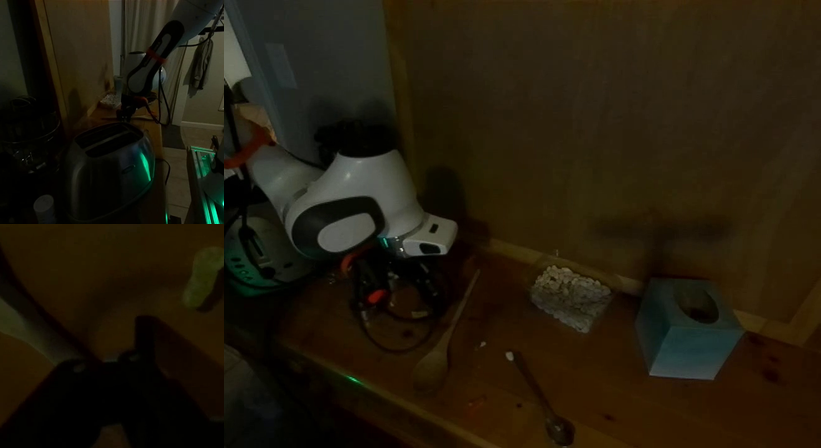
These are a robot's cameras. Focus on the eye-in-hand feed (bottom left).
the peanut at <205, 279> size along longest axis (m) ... 0.030
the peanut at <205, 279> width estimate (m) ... 0.012
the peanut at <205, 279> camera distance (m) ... 0.155
